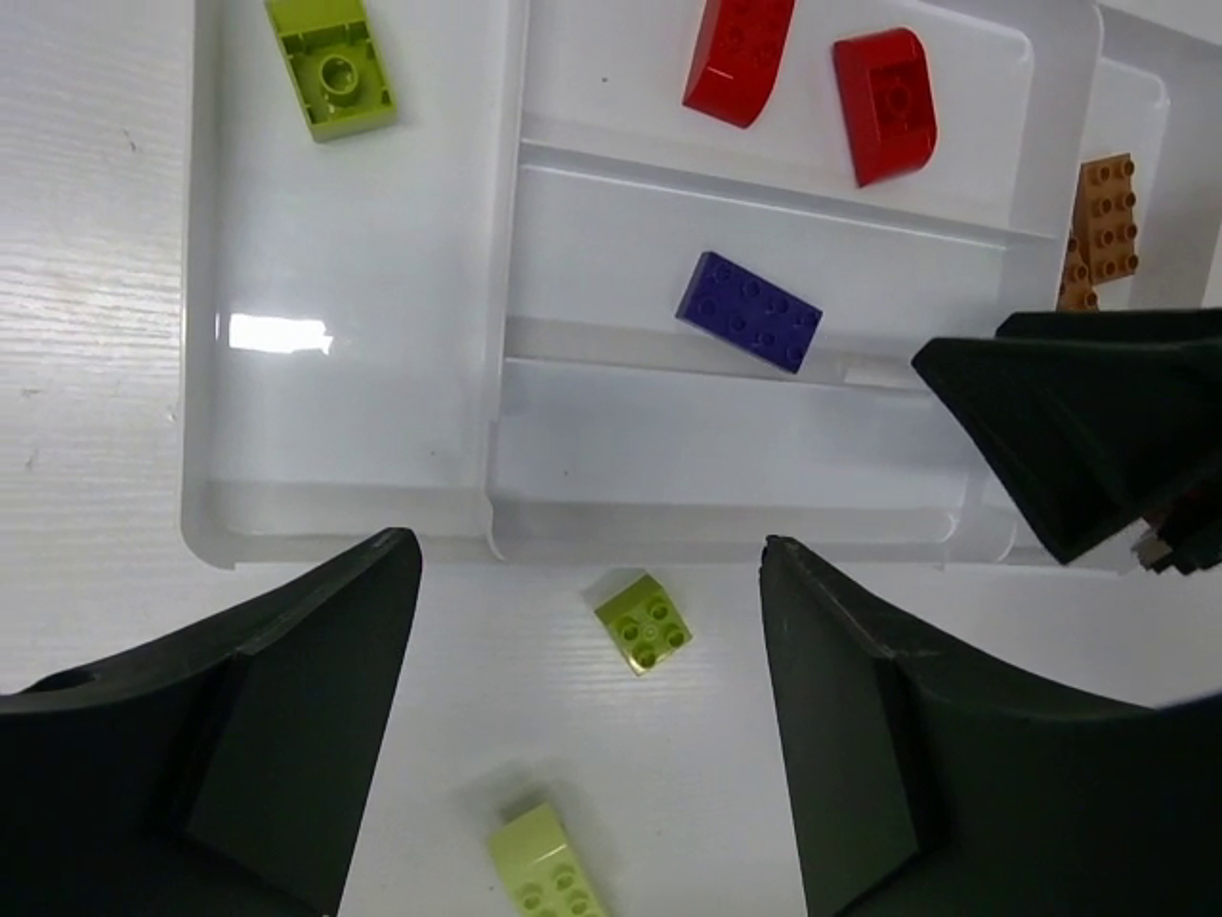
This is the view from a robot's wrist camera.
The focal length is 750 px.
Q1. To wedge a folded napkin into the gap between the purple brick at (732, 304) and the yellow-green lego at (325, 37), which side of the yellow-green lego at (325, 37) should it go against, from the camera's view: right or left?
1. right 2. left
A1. 1

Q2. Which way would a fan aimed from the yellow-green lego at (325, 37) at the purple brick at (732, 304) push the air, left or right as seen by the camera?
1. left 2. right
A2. 2

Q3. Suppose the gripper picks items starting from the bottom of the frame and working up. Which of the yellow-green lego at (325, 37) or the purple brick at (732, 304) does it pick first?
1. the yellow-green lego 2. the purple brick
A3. 2

